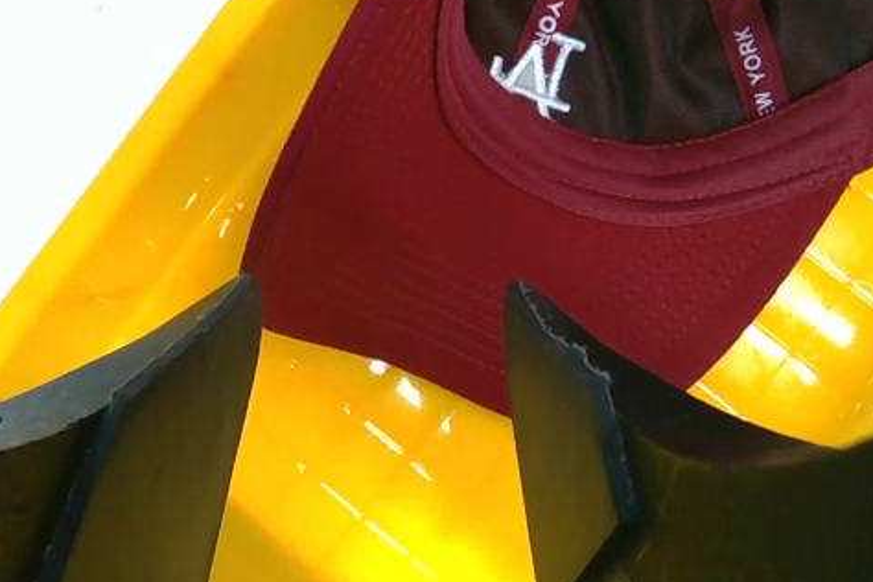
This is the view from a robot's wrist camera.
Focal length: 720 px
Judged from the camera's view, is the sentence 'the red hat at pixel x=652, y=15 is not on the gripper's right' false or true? False
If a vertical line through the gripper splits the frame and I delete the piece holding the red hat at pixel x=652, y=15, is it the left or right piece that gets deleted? Right
